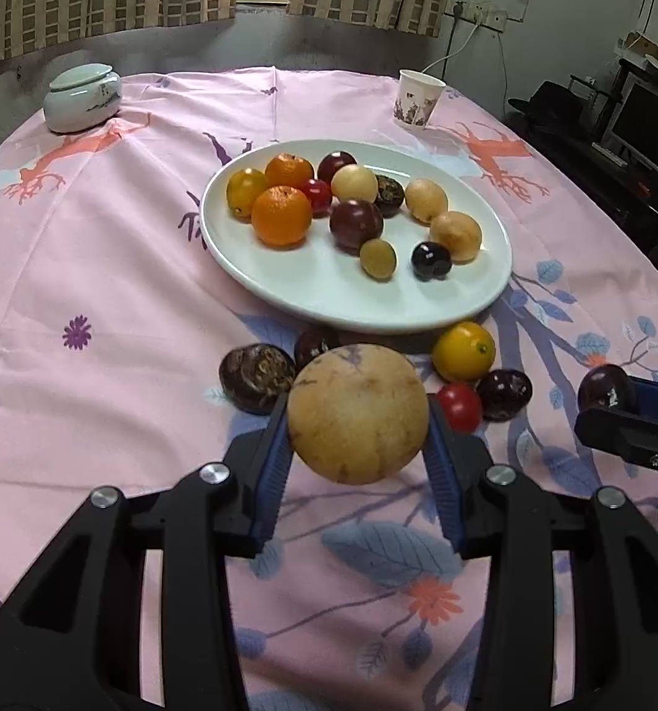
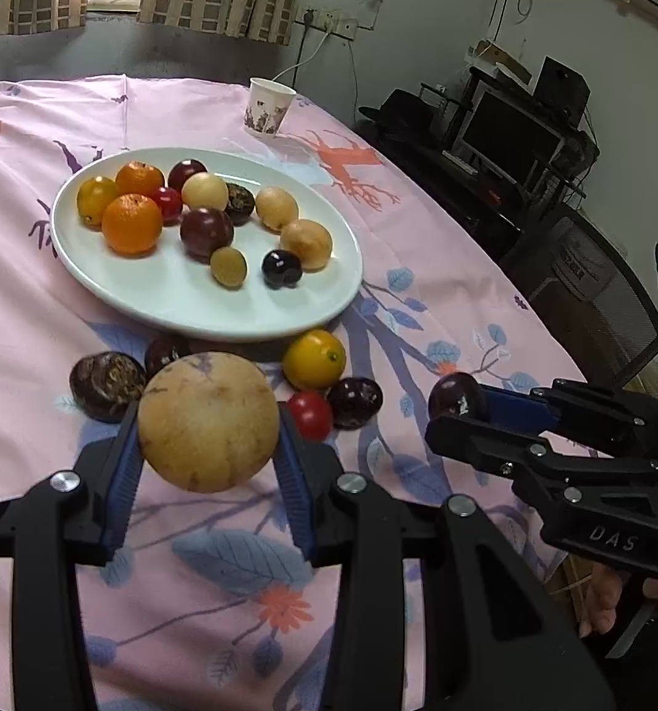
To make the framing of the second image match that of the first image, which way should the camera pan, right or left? Left
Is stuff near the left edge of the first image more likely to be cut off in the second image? Yes
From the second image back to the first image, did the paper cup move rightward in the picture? Yes
